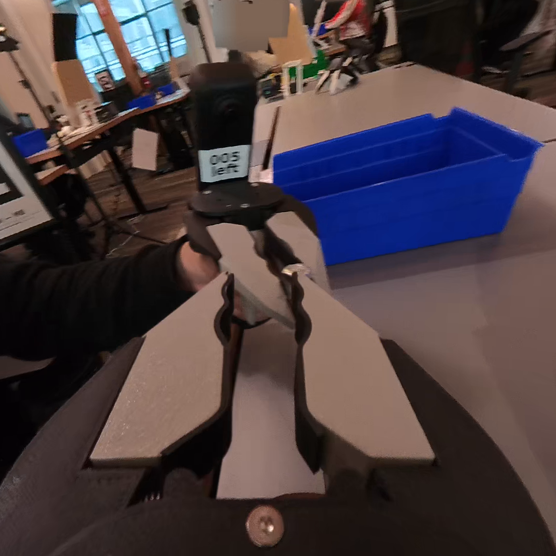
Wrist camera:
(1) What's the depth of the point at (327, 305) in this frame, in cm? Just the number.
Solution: 11.0
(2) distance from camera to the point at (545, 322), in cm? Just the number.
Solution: 29.3
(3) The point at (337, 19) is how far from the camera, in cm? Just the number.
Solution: 381.0
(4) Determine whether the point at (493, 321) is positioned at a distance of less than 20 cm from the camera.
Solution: no
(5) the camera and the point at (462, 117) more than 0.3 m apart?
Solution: yes
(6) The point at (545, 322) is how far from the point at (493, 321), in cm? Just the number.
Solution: 3.9
